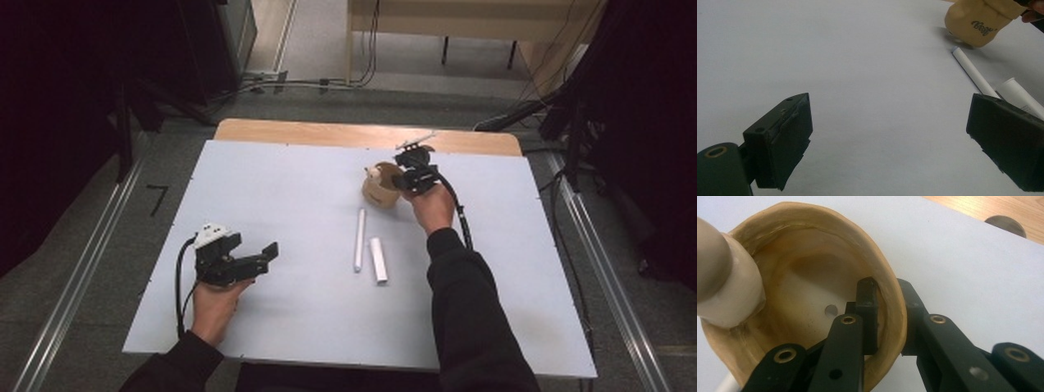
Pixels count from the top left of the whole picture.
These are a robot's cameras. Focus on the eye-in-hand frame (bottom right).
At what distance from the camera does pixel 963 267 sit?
0.167 m

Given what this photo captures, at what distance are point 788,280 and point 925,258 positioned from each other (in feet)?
0.397

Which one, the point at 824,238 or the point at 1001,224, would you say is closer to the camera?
the point at 824,238

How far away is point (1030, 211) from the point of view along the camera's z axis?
214 millimetres

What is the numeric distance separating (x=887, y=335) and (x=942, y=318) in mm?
26

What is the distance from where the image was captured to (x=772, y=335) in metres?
0.108

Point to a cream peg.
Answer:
(724, 285)

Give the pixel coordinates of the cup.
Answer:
(798, 278)

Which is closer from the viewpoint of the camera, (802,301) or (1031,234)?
(802,301)

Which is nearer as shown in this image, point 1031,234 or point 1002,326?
point 1002,326

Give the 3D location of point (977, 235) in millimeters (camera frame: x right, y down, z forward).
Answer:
(108, -59, 178)

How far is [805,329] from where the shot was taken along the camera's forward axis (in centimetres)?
11.9

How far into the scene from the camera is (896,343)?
8.0 cm

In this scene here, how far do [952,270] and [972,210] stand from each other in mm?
102

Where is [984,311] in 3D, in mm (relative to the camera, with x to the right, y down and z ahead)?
(100, 15, 155)

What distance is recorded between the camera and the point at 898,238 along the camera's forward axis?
0.576 ft

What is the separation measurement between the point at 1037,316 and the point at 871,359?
0.528 feet

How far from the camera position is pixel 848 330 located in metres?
0.068

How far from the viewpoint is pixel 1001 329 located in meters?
0.151
